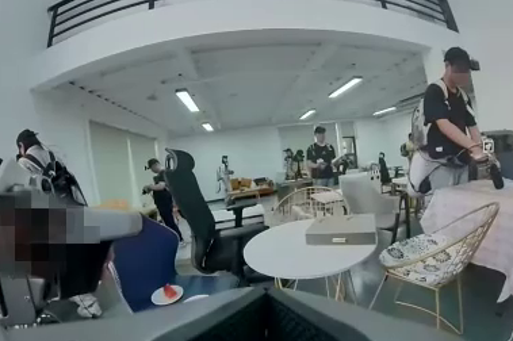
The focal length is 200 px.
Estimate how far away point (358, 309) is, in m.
0.075
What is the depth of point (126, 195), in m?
4.009
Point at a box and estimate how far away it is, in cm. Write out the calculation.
Location: (341, 232)
Endpoints: (307, 230), (376, 230)
Span in the image = 376 - 307 = 69 px
Real span ≈ 23.6 cm
Depth = focal length * real span / span in the image = 200 * 23.6 / 69 = 68.4 cm
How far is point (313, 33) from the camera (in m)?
1.955
